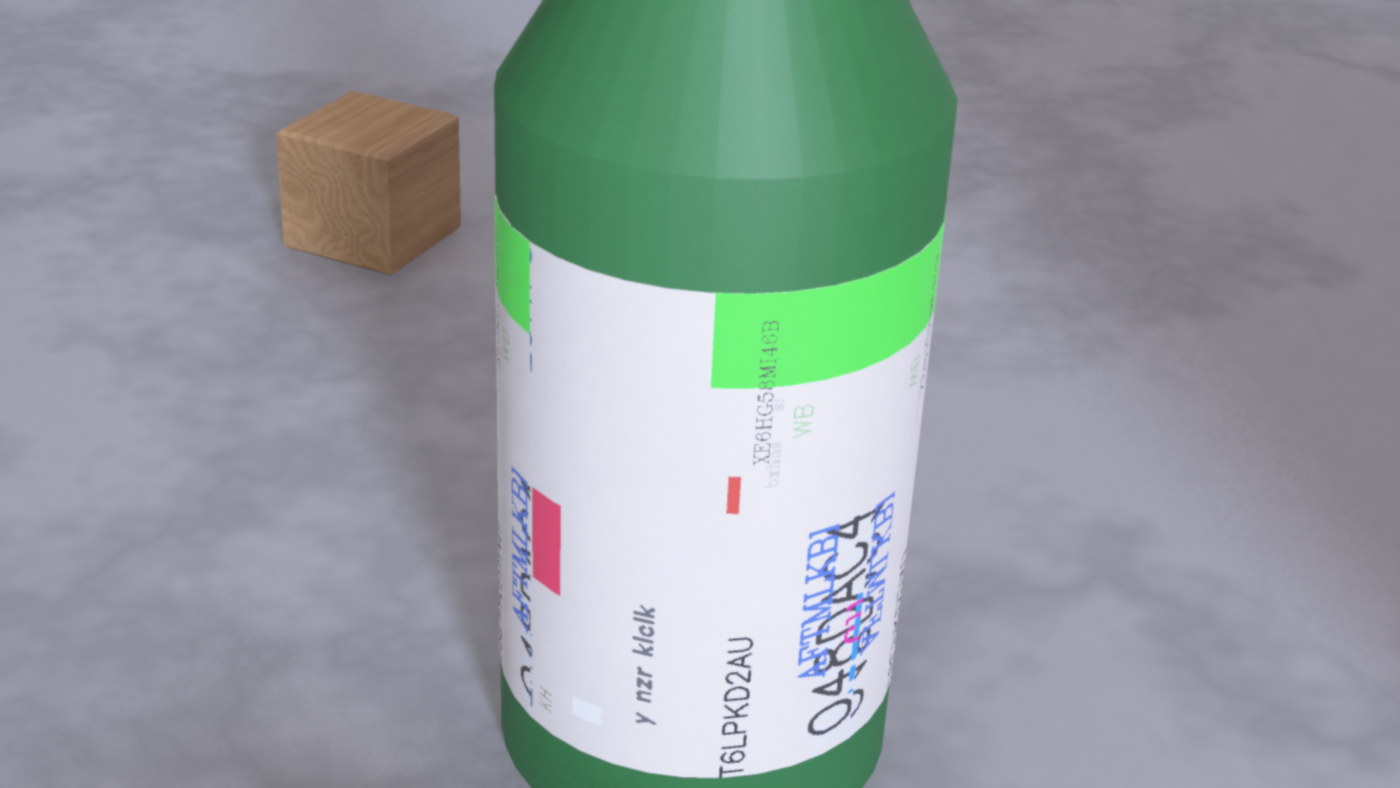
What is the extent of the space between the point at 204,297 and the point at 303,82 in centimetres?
14.0

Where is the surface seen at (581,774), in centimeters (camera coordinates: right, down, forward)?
(-1.9, 5.9, 30.1)

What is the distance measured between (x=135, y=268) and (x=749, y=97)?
0.263 metres

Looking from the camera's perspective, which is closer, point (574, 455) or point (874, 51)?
point (874, 51)

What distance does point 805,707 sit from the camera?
293 millimetres

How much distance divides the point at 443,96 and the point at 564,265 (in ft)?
1.063

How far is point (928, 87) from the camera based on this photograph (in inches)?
10.25

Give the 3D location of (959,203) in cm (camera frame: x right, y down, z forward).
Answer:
(7.0, -5.1, 52.0)

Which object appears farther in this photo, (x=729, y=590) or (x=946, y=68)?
(x=946, y=68)

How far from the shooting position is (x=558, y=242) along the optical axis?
259 millimetres

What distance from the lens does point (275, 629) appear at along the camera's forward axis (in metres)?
0.346

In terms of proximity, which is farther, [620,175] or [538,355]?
[538,355]

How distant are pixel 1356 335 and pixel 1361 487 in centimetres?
7.1

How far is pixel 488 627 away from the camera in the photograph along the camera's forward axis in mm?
349

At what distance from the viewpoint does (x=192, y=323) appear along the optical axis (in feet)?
1.454

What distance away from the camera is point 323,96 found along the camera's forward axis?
566mm

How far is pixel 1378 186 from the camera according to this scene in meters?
0.542
